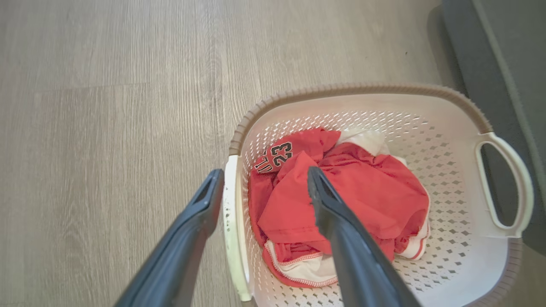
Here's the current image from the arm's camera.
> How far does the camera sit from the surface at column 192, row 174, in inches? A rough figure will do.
13 inches
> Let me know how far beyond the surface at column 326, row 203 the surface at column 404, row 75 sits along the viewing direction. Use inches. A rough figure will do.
13 inches
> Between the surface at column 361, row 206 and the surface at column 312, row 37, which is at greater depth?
the surface at column 312, row 37
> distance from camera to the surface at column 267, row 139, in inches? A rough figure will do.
11 inches
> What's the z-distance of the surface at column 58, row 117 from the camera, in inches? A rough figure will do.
12 inches
